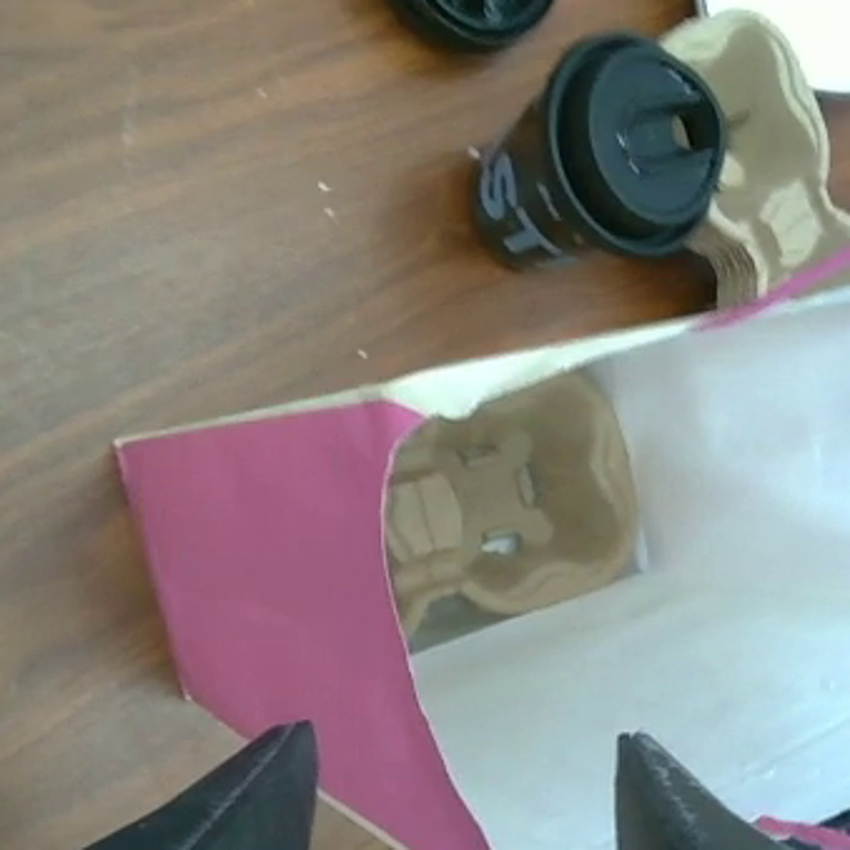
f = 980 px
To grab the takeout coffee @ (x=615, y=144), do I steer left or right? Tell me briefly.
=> Right for the takeout coffee @ (x=615, y=144).
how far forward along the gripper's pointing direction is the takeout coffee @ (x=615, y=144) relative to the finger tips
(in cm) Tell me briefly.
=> About 30.2 centimetres, forward only.
